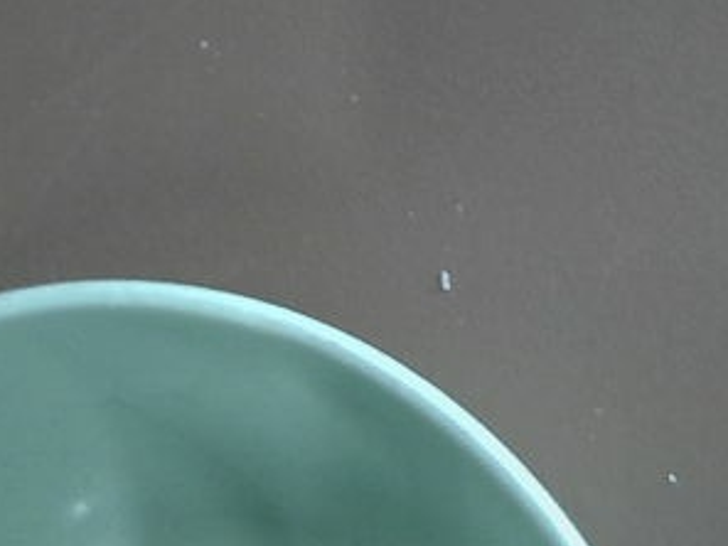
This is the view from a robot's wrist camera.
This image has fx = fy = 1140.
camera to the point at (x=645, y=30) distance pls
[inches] approximately 6.9 inches
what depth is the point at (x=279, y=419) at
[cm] approximately 17.3 centimeters
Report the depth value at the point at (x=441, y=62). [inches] approximately 7.2 inches
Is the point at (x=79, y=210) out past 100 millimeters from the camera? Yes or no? yes
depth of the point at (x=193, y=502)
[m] approximately 0.178 meters
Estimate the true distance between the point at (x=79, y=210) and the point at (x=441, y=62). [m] approximately 0.066 meters
